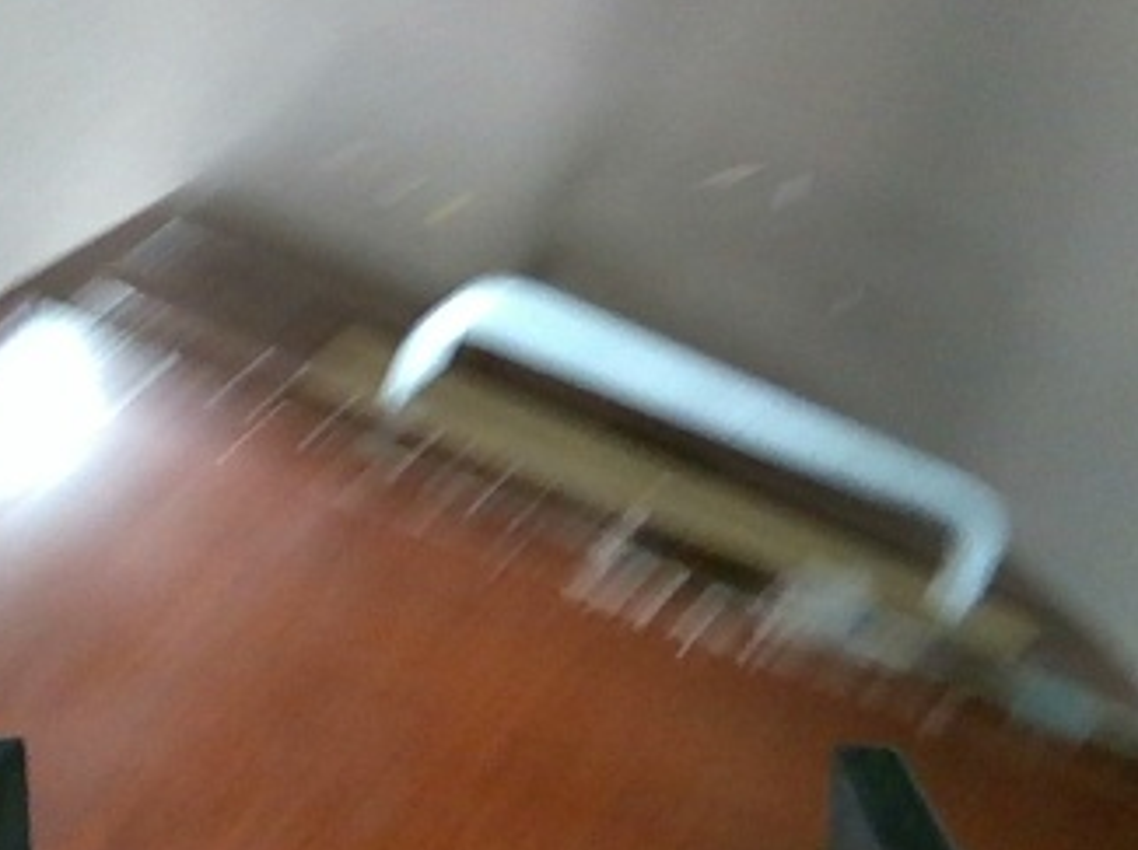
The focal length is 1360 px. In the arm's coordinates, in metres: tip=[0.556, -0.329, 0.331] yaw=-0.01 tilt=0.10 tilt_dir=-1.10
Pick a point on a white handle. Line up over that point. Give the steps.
White handle: at (519, 320)
Spot straight below the gripper: (442, 386)
Offset right in the image ≈ 0.020 m
Offset up in the image ≈ 0.015 m
Image right, in the arm's axes = (cos(yaw), sin(yaw)) = (cos(-0.01), sin(-0.01)) = (1.000, -0.010)
Image up, in the arm's axes = (-sin(yaw), cos(yaw)) = (0.010, 1.000)
Move = offset right · image right + offset up · image up = 0.020 · (1.000, -0.010) + 0.015 · (0.010, 1.000) = (0.020, 0.015) m
New position = tip + move = (0.556, -0.329) + (0.020, 0.015) = (0.576, -0.314) m
Distance to move = √(0.020² + 0.015²) = 0.025 m
Lined up already (within 0.02 m)? 0.025 ≥ 0.02, so no
